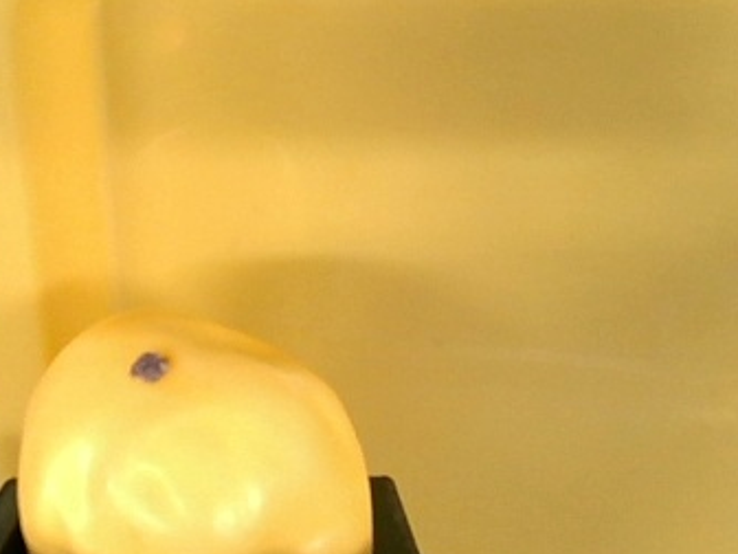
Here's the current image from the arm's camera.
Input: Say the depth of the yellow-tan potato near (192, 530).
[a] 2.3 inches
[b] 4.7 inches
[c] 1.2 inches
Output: [b]
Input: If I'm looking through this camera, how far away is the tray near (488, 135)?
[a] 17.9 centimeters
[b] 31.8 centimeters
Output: [a]
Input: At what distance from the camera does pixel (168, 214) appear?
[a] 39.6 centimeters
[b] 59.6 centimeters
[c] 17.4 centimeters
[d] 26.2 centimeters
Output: [c]
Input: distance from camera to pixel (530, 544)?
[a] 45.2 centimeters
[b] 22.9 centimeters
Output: [b]
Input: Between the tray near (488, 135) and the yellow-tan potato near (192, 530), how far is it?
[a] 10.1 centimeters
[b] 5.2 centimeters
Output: [a]
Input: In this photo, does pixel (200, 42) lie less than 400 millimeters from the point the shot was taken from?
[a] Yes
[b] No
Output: [a]
